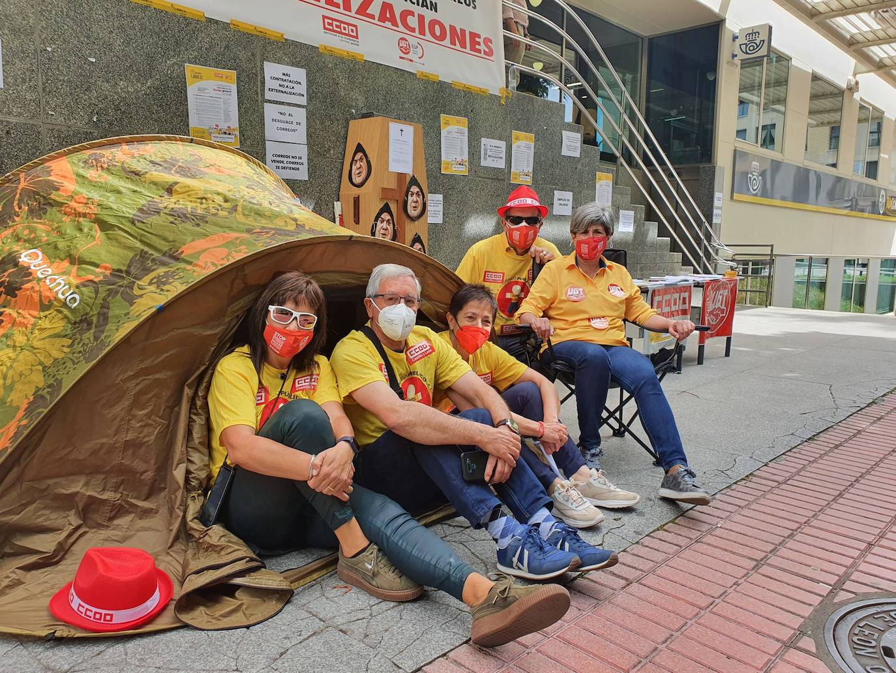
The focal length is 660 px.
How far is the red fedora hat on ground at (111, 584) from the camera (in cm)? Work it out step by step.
Edges: (52, 596), (173, 595)
Real span ≈ 36.3 cm
Span in the image = √((173 - 52)² + (596 - 595)²) = 121 px
Depth = focal length × real span / span in the image = 660 × 36.3 / 121 = 198.0 cm
